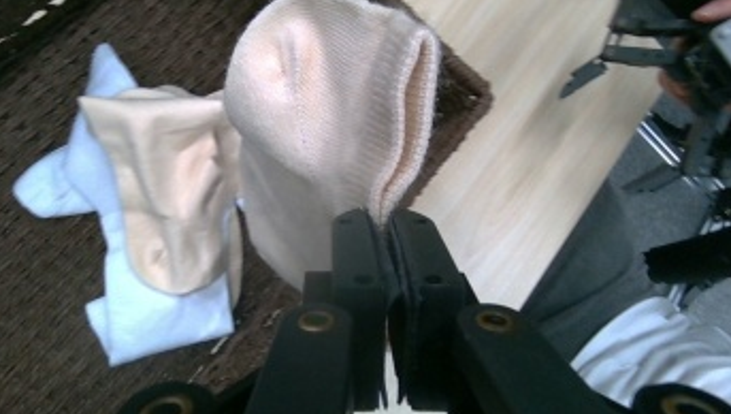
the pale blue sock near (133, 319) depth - 28.8 cm
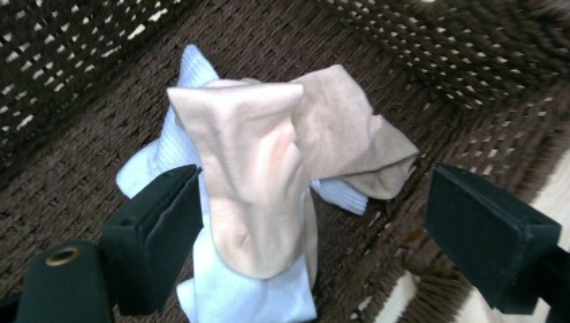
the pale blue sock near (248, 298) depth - 19.3 cm
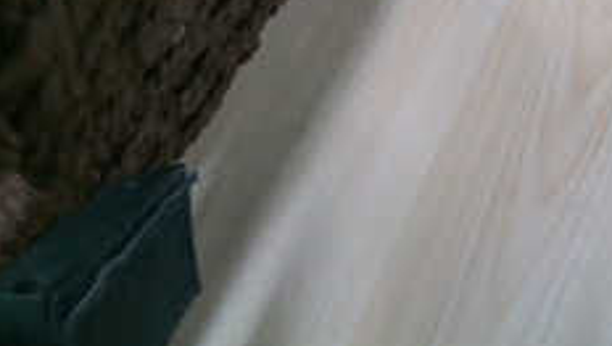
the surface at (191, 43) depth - 13.9 cm
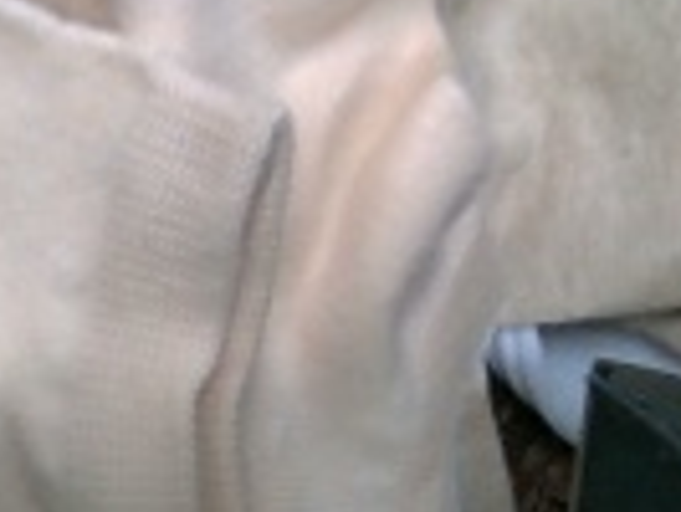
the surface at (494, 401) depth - 18.5 cm
